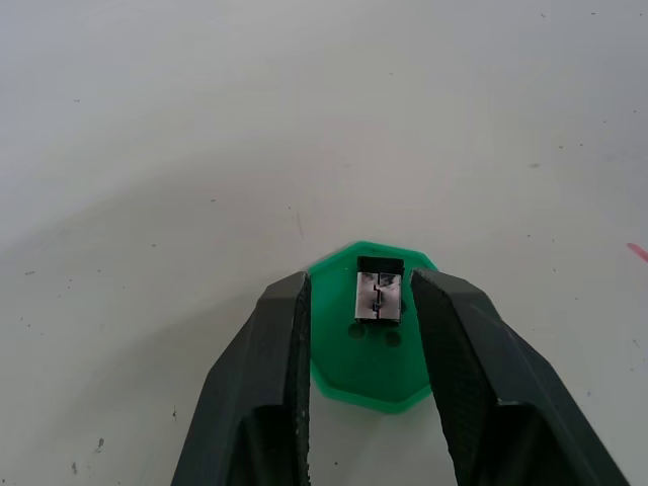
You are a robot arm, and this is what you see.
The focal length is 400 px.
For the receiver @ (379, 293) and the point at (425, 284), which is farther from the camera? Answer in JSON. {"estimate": "receiver @ (379, 293)"}
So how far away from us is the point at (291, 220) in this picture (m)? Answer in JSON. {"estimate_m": 0.15}
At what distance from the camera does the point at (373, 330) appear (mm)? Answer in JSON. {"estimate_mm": 111}
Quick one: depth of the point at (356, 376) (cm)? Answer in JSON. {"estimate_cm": 10}
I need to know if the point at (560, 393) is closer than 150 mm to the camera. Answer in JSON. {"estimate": true}
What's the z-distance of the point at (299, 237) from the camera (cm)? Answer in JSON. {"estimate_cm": 14}
